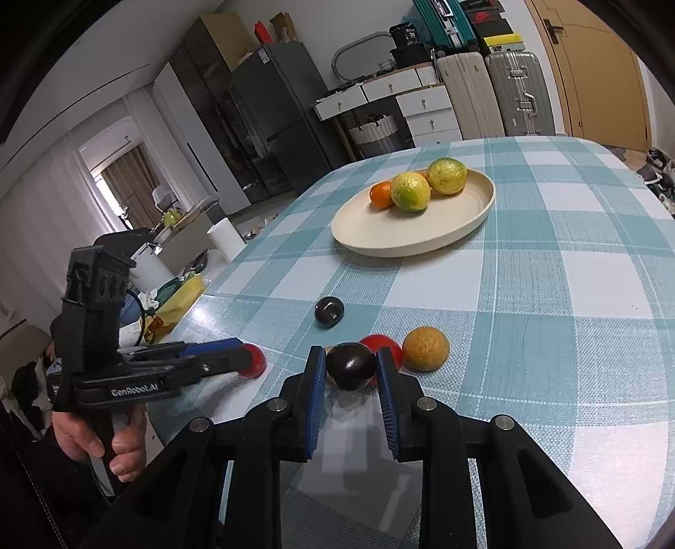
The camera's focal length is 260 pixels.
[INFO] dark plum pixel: (x=351, y=365)
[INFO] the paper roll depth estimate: 0.66 metres.
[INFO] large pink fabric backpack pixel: Large pink fabric backpack not visible.
